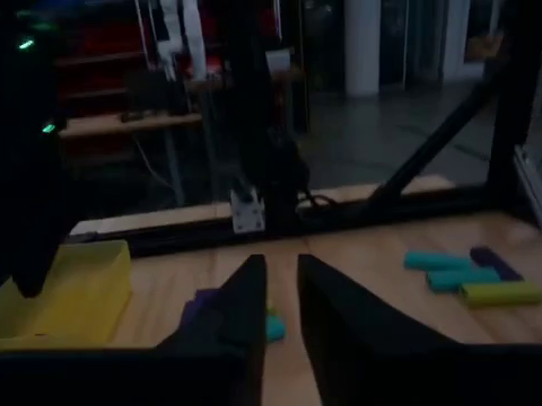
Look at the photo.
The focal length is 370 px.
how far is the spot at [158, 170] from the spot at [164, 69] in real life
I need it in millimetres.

811 millimetres

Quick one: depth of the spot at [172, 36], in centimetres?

236.4 centimetres

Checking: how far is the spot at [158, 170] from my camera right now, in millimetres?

2946 millimetres

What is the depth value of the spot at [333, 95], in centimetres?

508.2 centimetres

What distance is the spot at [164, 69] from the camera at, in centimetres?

253.6 centimetres

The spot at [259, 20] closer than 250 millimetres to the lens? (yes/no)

no

